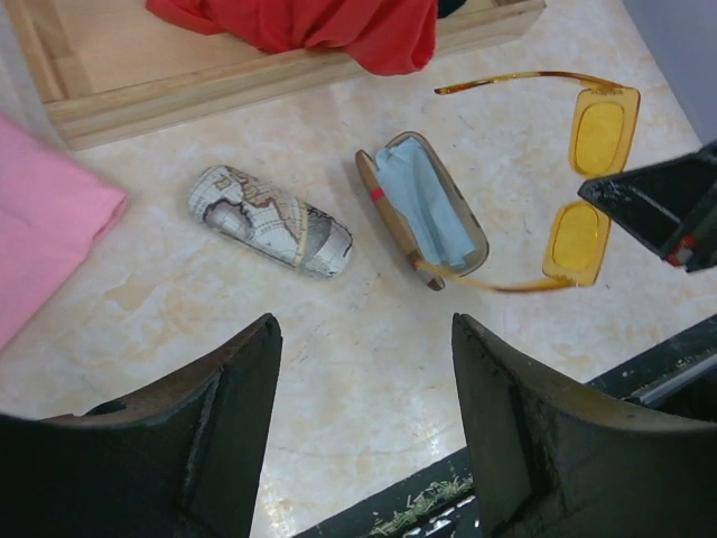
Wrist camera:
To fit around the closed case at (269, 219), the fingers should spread 60 millimetres.
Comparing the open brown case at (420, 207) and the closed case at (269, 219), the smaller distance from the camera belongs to the closed case.
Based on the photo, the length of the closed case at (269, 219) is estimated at 153 millimetres.
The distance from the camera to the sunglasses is 306 millimetres.
